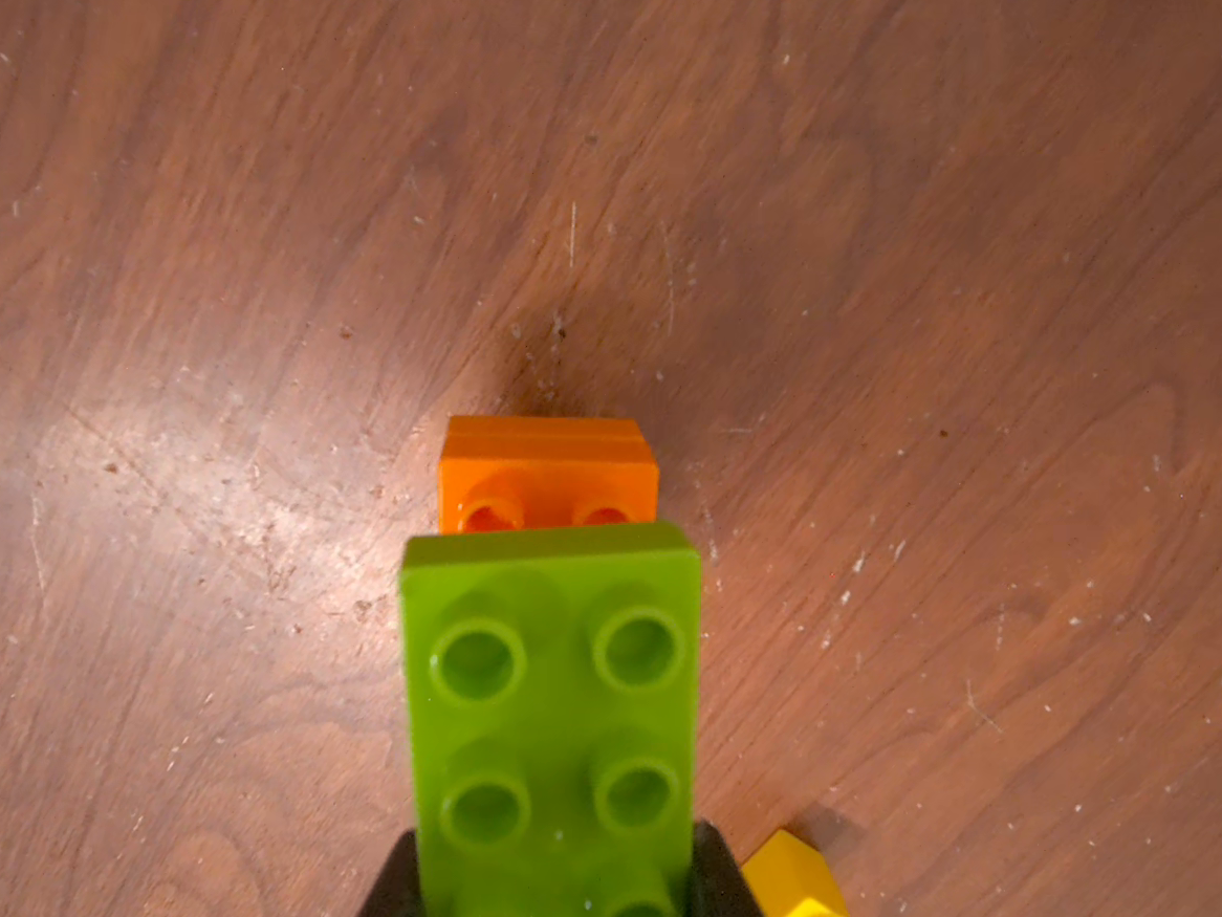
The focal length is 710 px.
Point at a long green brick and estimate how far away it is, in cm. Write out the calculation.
Position in the image: (548, 620)
Edges: (419, 821), (691, 803)
Span in pixels = sqrt((691 - 419)^2 + (821 - 803)^2) = 273 px
Physical span: about 3.1 cm
Depth = focal length * physical span / span in pixels = 710 * 3.1 / 273 = 8.1 cm
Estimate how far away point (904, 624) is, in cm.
16.1
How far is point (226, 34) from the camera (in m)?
0.115
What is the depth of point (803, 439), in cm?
14.5
